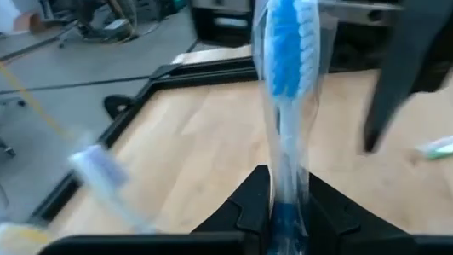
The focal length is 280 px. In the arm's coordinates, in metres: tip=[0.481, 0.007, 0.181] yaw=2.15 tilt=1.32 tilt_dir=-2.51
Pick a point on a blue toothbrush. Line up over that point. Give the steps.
Blue toothbrush: at (283, 72)
Where the gripper would land: below the image
Gap right in the image ≈ 0.007 m
Gap up in the image ≈ -0.011 m (as if seen from straight overhead; perspective puts the point's pixel above the landing spot)
Image right, in the arm's axes = (cos(yaw), sin(yaw)) = (cos(2.15), sin(2.15)) = (-0.547, 0.837)
Image up, in the arm's axes = (-sin(yaw), cos(yaw)) = (-0.837, -0.547)
Move = gap right × image right + gap up × image up = 0.007 × (-0.547, 0.837) + (-0.011) × (-0.837, -0.547) = (0.005, 0.012) m
New position = tip + move = (0.481, 0.007) + (0.005, 0.012) = (0.486, 0.019) m
Length of the move = √(0.005² + 0.012²) = 0.013 m
Lined up already (within 0.02 m)? 0.013 < 0.02, so yes
